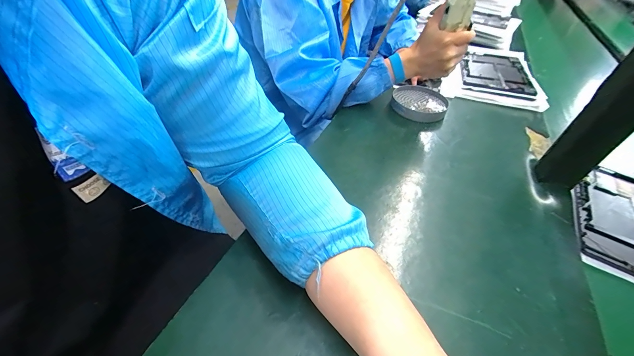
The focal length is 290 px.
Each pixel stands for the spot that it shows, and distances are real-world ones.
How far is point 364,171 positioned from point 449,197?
0.426 feet

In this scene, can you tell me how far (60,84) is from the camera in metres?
0.179

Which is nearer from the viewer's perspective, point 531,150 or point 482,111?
point 531,150

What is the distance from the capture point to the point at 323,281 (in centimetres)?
25.1

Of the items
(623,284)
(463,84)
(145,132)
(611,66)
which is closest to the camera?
(145,132)

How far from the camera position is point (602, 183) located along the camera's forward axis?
488 millimetres

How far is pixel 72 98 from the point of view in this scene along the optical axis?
7.40 inches

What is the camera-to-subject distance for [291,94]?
572 millimetres

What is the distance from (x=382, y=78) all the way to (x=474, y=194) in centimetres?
26.9

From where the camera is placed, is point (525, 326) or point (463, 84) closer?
point (525, 326)

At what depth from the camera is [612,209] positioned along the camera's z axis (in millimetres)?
436

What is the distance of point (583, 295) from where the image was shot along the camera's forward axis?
32.2 cm

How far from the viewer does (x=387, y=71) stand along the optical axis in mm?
538

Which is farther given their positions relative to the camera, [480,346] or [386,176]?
[386,176]

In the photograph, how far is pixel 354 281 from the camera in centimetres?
24.6

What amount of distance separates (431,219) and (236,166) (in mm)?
261

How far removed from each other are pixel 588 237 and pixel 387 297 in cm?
34.7

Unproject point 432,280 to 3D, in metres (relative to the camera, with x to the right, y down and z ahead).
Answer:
(0.130, 0.115, 0.327)

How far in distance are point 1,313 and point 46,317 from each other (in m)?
0.045

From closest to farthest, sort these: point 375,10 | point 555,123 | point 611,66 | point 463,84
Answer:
point 555,123 < point 463,84 < point 375,10 < point 611,66

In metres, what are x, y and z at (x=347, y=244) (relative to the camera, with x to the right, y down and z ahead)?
(0.028, 0.061, 0.268)

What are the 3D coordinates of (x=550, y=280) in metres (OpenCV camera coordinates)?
(0.269, 0.119, 0.334)

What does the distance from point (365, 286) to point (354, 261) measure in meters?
0.025
